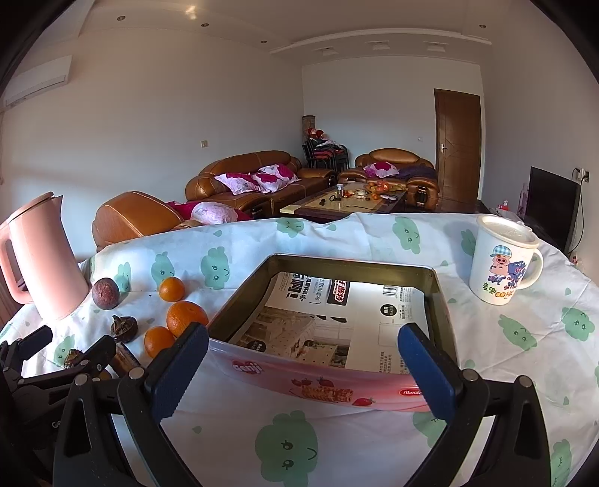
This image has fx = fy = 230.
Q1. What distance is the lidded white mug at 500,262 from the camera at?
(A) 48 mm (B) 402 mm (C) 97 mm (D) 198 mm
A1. (D) 198 mm

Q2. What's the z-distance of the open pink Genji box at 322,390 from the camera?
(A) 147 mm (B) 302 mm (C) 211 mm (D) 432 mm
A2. (A) 147 mm

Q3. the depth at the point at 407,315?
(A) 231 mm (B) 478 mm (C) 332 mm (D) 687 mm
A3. (A) 231 mm

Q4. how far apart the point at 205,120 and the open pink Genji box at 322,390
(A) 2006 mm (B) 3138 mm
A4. (B) 3138 mm

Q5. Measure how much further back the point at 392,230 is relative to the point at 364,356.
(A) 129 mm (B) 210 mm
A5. (A) 129 mm

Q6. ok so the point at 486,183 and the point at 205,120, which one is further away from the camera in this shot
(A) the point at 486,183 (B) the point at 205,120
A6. (A) the point at 486,183

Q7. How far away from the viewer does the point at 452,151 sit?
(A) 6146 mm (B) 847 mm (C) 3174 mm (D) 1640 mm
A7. (C) 3174 mm

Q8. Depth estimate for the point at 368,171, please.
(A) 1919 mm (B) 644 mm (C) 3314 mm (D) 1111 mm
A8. (C) 3314 mm

